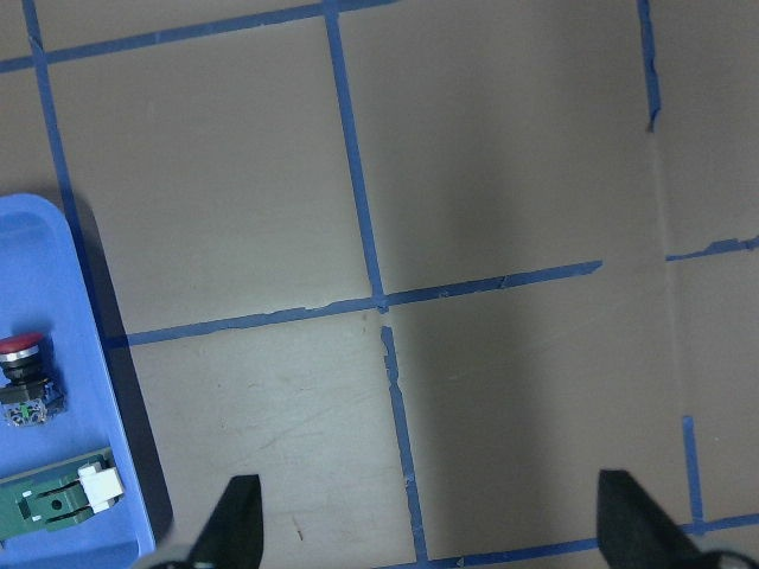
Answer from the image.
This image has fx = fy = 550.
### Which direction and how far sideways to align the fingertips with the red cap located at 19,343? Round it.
30 cm to the left

